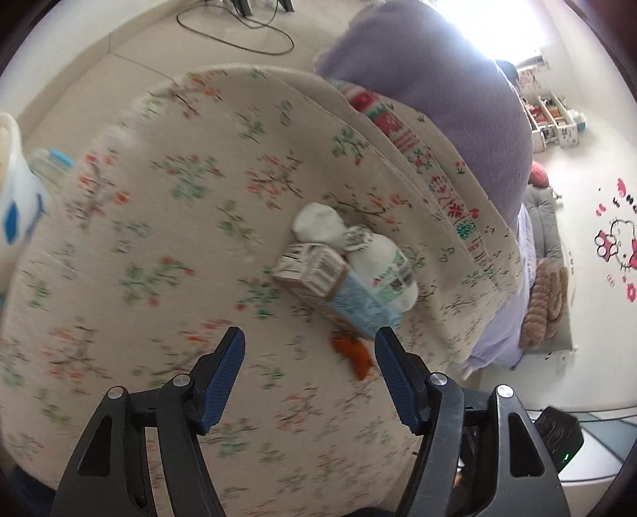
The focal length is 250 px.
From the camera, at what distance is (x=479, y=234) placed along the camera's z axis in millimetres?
197

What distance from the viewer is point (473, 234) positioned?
0.649 ft

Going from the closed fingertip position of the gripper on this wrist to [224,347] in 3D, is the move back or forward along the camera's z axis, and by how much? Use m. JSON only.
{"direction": "back", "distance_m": 0.039}

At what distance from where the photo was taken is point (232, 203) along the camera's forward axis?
180 millimetres

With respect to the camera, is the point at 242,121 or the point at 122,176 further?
the point at 242,121

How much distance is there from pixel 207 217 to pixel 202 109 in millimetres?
97

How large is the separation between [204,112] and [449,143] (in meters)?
0.203

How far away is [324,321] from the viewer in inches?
9.10

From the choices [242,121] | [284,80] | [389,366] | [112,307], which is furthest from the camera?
[242,121]

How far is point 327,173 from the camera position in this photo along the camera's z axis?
0.665 feet

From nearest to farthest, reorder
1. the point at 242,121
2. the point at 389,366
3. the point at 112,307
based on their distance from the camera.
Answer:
the point at 389,366 → the point at 112,307 → the point at 242,121

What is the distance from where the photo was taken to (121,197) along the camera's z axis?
4.95 inches

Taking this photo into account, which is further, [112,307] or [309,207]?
[309,207]

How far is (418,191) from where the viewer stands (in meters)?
0.184

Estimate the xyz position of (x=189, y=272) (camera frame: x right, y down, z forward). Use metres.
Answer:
(-0.087, 0.003, 0.159)

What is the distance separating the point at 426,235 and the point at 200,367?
0.208m

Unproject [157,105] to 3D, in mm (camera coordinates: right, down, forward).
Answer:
(-125, -133, 135)

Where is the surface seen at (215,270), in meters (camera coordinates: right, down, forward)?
(-0.071, 0.002, 0.171)

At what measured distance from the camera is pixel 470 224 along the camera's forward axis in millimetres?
192

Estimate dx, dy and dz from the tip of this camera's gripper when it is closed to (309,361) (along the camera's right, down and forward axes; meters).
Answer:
(-0.002, 0.053, 0.087)

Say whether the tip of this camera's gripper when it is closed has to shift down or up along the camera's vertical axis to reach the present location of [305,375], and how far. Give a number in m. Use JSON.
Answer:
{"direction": "down", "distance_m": 0.066}

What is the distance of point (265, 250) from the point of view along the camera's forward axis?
0.197m

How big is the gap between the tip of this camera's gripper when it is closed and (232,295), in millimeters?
78

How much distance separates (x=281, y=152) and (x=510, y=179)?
22.0 centimetres

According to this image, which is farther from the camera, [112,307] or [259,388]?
[259,388]

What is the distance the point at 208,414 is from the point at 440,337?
341 millimetres

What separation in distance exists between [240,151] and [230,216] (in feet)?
0.192
